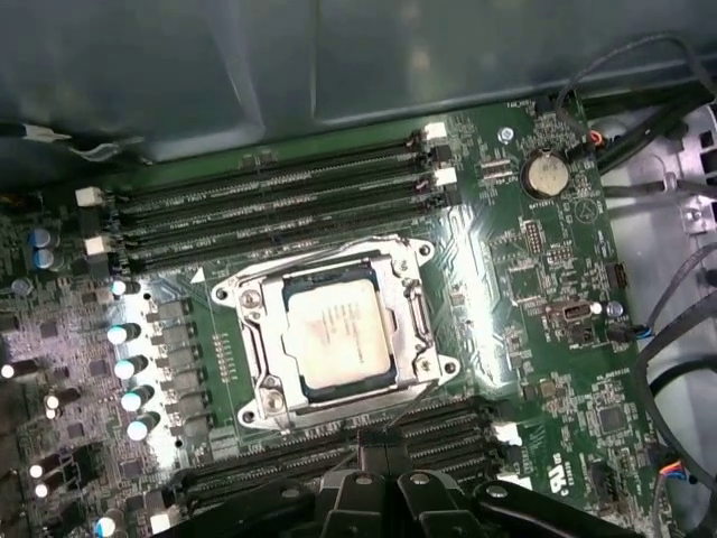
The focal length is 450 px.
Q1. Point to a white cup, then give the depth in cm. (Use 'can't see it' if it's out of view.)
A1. can't see it

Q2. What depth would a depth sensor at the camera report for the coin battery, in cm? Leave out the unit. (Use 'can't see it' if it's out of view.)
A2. 21.0

